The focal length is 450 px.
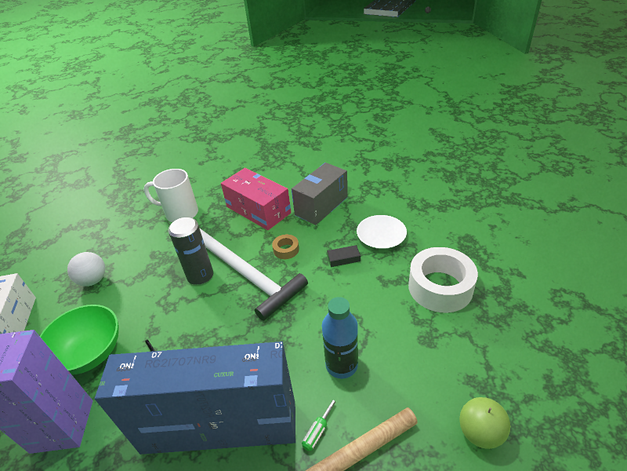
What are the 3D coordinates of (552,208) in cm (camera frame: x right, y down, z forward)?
(51.4, -5.8, 96.0)

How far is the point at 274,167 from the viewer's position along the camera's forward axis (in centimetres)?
115.1

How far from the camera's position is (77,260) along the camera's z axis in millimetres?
848

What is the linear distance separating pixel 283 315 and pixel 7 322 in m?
0.476

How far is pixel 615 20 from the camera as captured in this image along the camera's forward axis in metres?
1.739

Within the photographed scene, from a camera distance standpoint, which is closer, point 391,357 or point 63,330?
point 391,357

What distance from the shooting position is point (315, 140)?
1.238 meters

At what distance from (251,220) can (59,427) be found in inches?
20.89

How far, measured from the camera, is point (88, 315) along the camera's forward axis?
31.18 inches

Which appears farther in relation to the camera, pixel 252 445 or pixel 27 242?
pixel 27 242

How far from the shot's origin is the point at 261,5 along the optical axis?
1757 mm

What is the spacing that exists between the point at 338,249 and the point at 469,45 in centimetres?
119.4

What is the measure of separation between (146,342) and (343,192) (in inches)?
20.34

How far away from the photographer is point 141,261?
928 millimetres

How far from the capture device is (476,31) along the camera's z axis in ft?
5.765

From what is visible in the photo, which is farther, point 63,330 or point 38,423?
point 63,330

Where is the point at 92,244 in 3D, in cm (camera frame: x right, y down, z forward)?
(-48.6, 2.0, 97.9)
